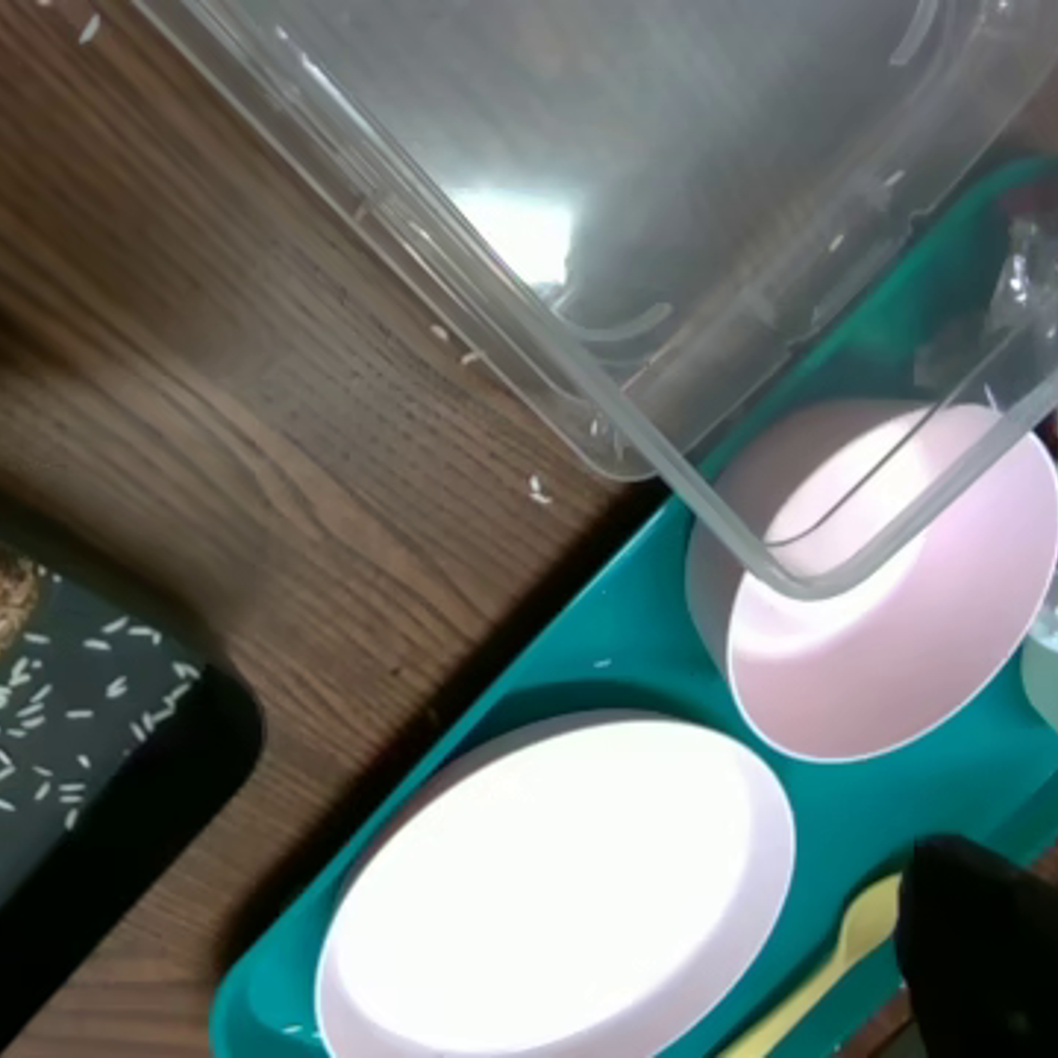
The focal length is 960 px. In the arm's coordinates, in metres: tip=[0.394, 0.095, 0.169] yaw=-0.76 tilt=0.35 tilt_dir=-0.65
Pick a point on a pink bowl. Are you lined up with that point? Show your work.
Pink bowl: pixel (850, 671)
Going straight down, the gripper lands at: (214, 400)
Error right in the picture ~ 0.205 m
Error up in the picture ~ -0.107 m
Picture right, in the arm's axes = (cos(yaw), sin(yaw)) = (cos(-0.76), sin(-0.76)) = (0.725, -0.689)
Picture up, in the arm's axes = (-sin(yaw), cos(yaw)) = (0.689, 0.725)
Move = error right * picture right + error up * picture up = 0.205 * (0.725, -0.689) + (-0.107) * (0.689, 0.725) = (0.075, -0.219) m
Goal = tip + move = (0.394, 0.095) + (0.075, -0.219) = (0.469, -0.124) m
Length of the move = sqrt(0.075**2 + (-0.219)**2) = 0.231 m
Lined up (within 0.02 m)? 0.231 >= 0.02, so no
